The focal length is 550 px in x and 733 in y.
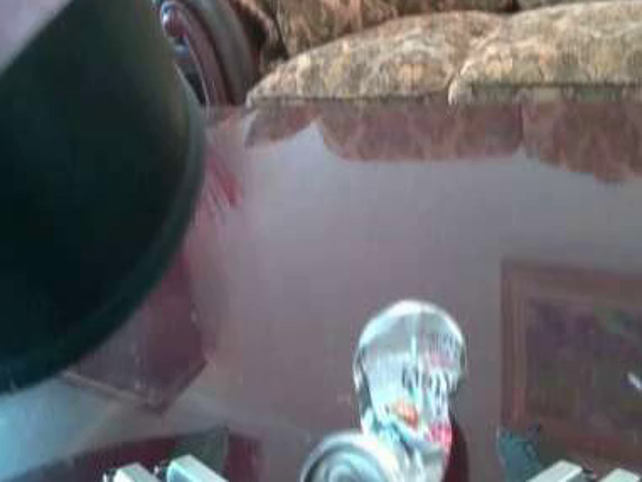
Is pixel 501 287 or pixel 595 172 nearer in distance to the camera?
pixel 501 287

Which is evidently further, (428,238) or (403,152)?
(403,152)

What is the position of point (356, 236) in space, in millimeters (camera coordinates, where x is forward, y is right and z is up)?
(487, 31, 3)

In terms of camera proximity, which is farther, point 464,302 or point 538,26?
point 538,26

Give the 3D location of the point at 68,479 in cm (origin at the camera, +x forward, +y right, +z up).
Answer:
(30.5, -14.2, -10.0)

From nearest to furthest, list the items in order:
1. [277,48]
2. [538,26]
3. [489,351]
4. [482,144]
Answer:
1. [489,351]
2. [482,144]
3. [538,26]
4. [277,48]

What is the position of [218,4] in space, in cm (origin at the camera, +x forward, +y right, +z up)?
(140.1, -26.0, 44.8)

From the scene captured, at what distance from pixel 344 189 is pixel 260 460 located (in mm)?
319

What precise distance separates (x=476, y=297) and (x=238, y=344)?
0.550ft

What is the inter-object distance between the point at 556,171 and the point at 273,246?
0.28 m

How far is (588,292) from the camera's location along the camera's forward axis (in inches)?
14.36

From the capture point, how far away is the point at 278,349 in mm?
369

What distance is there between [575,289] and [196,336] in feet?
0.88

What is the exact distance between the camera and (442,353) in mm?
245

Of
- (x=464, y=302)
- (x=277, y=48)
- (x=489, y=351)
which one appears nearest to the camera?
(x=489, y=351)

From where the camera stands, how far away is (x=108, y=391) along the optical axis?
1.198ft

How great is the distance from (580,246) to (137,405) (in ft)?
1.08

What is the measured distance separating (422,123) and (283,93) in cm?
65.0

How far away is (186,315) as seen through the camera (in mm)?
426

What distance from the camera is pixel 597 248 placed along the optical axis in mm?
407

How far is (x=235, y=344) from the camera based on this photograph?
38.3 centimetres

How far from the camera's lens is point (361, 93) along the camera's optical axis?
3.976 ft

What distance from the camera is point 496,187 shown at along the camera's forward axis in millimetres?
522
